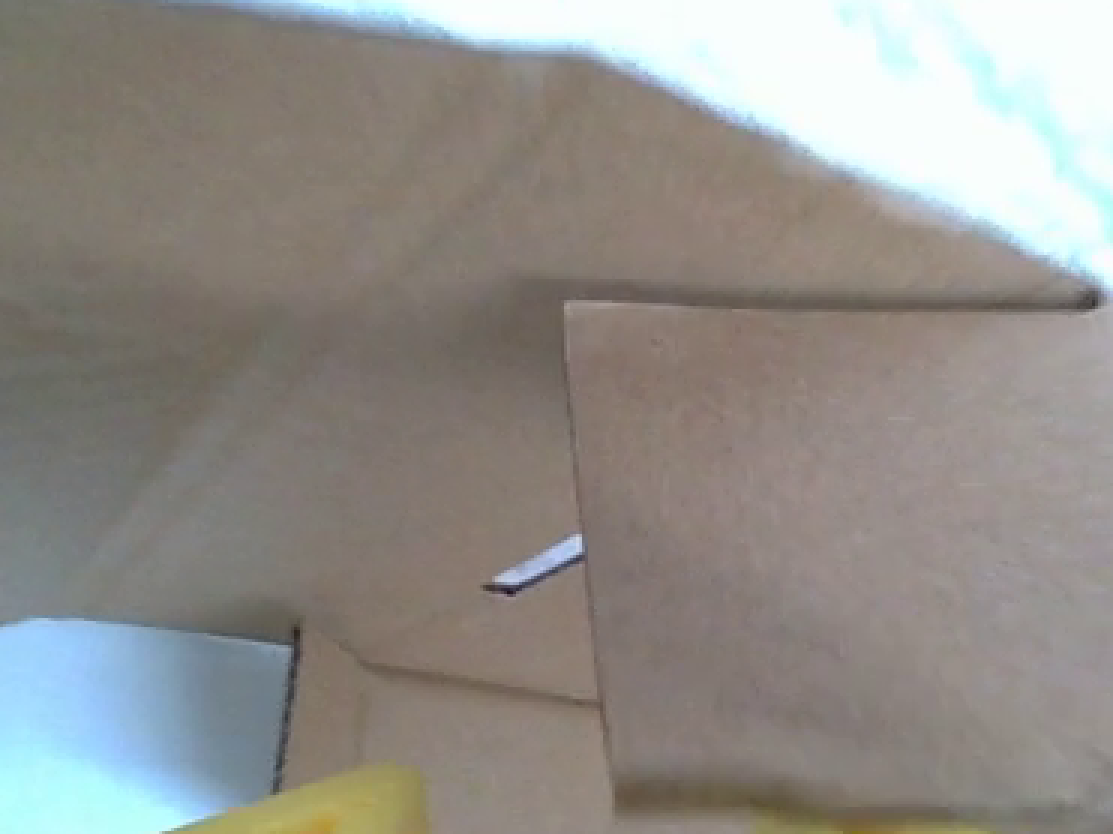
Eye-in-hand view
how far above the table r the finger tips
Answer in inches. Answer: I'd estimate 5.1 in.
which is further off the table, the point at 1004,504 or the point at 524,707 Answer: It's the point at 1004,504.
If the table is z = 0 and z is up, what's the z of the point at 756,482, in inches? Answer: Its height is 5.7 in.
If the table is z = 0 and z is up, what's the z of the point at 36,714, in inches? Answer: It's 0.0 in up.
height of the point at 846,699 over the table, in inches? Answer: Its height is 6.0 in.
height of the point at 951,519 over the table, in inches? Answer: It's 6.1 in up.
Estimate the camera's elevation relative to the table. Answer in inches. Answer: The camera is at 8.2 in.
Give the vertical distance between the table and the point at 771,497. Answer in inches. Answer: Its height is 5.7 in.
